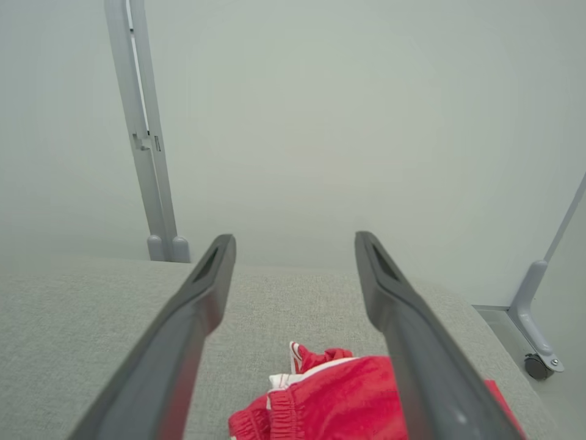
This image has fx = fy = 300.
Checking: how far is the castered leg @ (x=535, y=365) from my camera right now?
Roughly 73.7 centimeters
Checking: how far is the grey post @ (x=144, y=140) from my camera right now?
Roughly 67.9 centimeters
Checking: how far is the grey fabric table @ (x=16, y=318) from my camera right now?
Roughly 34.4 centimeters
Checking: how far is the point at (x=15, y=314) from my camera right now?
Roughly 35.0 centimeters
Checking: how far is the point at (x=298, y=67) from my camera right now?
Roughly 59.7 centimeters
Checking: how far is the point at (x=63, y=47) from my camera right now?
Roughly 59.8 centimeters
